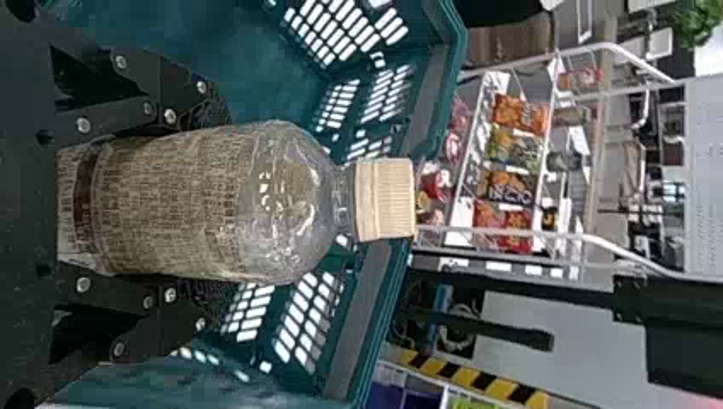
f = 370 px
The depth of the spot at pixel <341, 150> is 47.0cm.
Weighing the basket at <231, 50> against the spot at pixel <468, 138> for camera distance, the nearer is the basket at <231, 50>.
The spot at pixel <694, 84> has a depth from the camera of 121.4cm.
Measured point to point, the basket at <231, 50> and the spot at pixel <659, 285> are 120.1cm apart.
